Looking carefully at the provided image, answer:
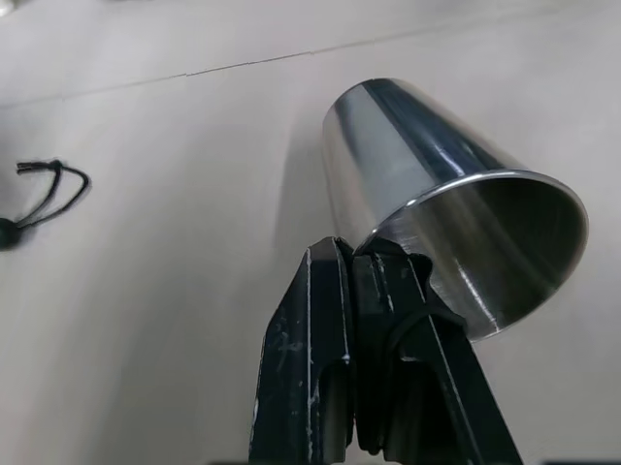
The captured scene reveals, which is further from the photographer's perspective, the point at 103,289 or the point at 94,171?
the point at 94,171

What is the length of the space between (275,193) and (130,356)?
0.085 metres

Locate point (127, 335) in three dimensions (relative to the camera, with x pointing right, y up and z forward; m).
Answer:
(-0.066, -0.038, 0.139)

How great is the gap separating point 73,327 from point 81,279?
0.074ft

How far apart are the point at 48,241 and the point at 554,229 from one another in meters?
0.198

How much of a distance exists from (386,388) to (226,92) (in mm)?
206

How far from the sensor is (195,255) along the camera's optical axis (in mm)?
156

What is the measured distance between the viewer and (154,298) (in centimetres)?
14.6

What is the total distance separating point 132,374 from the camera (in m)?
0.129

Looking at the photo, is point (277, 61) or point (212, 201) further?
point (277, 61)

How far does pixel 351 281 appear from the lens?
7.1cm

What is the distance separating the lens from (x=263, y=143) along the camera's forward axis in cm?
19.0

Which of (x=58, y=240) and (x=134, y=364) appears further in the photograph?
(x=58, y=240)

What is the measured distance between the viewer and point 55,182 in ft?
0.659

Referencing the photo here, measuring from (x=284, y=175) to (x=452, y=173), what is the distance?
0.106m

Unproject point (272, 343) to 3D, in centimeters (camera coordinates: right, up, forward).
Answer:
(-0.6, -1.8, 6.1)

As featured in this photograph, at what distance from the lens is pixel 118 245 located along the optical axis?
0.548ft

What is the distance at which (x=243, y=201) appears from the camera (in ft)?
0.556

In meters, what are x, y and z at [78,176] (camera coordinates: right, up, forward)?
(-0.121, 0.029, 0.200)

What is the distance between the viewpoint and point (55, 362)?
5.40 inches

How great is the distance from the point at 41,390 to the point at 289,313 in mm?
119

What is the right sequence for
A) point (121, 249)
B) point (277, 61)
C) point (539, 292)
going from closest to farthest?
point (539, 292)
point (121, 249)
point (277, 61)

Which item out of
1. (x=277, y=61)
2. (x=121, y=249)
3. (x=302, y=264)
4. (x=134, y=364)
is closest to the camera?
(x=302, y=264)
